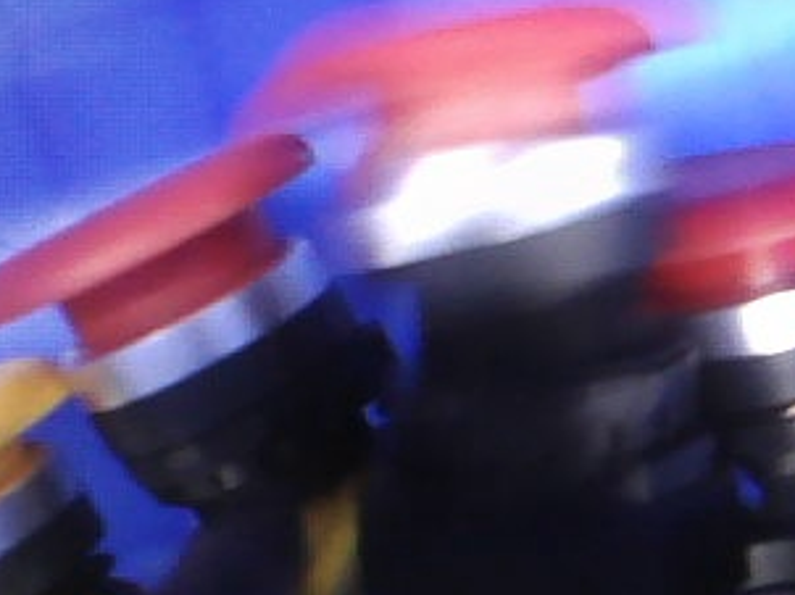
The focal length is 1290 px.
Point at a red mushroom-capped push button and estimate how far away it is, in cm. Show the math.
Location: (756, 211)
Edge pixels: (757, 146), (781, 291)
Size in pixels = √((781 − 757)² + (291 − 146)²) = 147 px
Actual size ≈ 1.4 cm
Distance from the camera = focal length × actual size ÷ size in pixels = 1290 × 1.4 ÷ 147 = 12.3 cm
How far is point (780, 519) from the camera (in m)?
0.106
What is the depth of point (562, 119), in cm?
9.3
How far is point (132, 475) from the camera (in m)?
0.124
